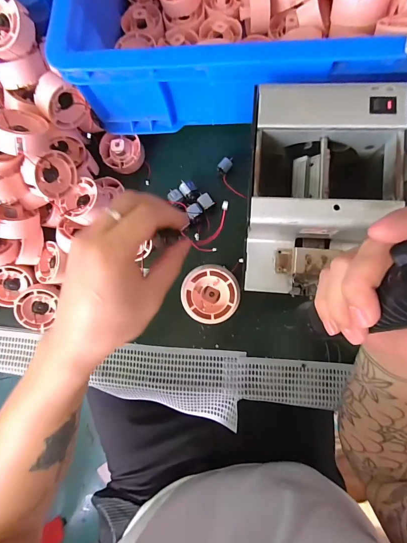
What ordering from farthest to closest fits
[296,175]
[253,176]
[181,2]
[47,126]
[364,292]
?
[181,2] → [47,126] → [296,175] → [253,176] → [364,292]

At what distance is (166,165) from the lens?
16.41 inches

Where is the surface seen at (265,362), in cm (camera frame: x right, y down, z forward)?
(7.9, 11.5, 38.9)

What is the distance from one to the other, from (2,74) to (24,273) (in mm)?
224

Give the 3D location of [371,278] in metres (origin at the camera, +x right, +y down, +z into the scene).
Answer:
(0.091, 0.004, 0.164)

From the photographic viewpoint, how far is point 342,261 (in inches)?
7.29

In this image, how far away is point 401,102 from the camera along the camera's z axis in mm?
245

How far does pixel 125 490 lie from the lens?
0.478 m

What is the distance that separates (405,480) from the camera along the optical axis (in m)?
0.302

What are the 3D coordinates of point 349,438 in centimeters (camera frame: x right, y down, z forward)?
(15.3, 17.4, 32.1)

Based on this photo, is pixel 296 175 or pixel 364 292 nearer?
pixel 364 292

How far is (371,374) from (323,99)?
0.773ft

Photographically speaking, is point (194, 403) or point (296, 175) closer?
point (296, 175)

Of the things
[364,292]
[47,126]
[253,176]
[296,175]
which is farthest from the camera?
[47,126]

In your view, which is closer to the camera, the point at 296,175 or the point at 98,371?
the point at 296,175

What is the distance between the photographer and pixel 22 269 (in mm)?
394

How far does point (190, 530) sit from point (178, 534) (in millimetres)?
11

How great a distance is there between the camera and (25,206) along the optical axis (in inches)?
14.59

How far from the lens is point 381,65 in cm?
27.4

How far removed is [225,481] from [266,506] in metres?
0.075

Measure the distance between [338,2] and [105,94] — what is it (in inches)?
10.47

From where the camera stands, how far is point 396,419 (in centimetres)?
26.8

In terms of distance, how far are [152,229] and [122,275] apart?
3.8cm
